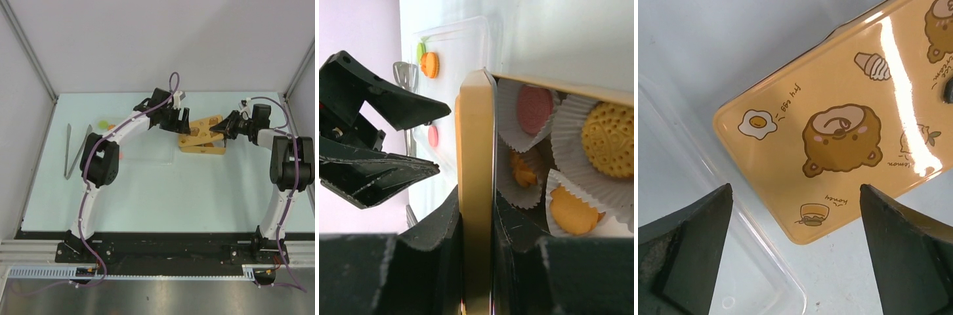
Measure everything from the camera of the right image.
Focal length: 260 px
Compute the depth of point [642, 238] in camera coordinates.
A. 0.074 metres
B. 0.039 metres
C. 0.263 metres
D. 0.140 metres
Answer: A.
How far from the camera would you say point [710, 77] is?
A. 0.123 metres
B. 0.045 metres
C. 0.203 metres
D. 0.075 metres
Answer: C.
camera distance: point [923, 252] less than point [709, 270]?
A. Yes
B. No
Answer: A.
